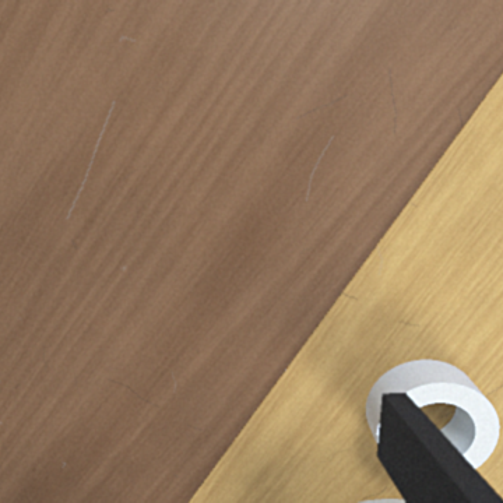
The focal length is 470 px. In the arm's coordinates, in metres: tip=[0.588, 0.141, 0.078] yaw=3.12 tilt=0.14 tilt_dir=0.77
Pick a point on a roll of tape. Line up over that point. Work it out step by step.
Roll of tape: at (442, 387)
Going straight down, the gripper lands at: (208, 292)
Gap right in the image: about 0.100 m
Gap up in the image: about -0.031 m
Image right, in the arm's axes = (cos(yaw), sin(yaw)) = (cos(3.12), sin(3.12)) = (-1.000, 0.022)
Image up, in the arm's axes = (-sin(yaw), cos(yaw)) = (-0.022, -1.000)
Move = gap right * image right + gap up * image up = 0.100 * (-1.000, 0.022) + (-0.031) * (-0.022, -1.000) = (-0.099, 0.033) m
Goal = tip + move = (0.588, 0.141) + (-0.099, 0.033) = (0.489, 0.174) m
Length of the move = sqrt((-0.099)^2 + 0.033^2) = 0.104 m
Lined up already (within 0.02 m)? 0.104 >= 0.02, so no
